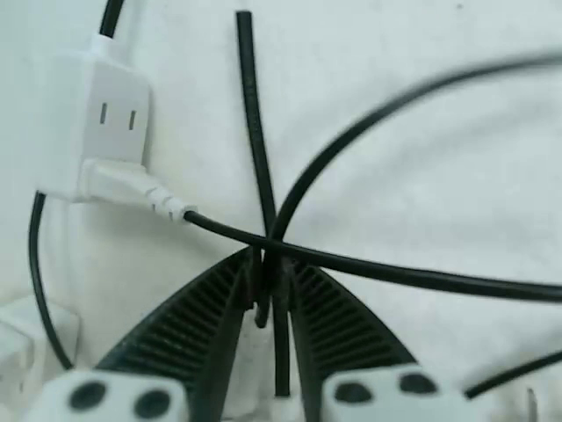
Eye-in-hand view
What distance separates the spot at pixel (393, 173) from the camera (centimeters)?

The distance between the lens and the spot at pixel (393, 173) is 12.7 centimeters.

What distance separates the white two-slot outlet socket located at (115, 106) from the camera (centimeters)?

The distance between the lens and the white two-slot outlet socket located at (115, 106) is 13.3 centimeters.

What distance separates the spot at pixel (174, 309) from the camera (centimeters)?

The distance between the lens and the spot at pixel (174, 309) is 9.9 centimeters.

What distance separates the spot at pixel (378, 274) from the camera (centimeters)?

The distance between the lens and the spot at pixel (378, 274) is 11.1 centimeters.

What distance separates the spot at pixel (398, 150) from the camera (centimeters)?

The distance between the lens and the spot at pixel (398, 150) is 12.5 centimeters.

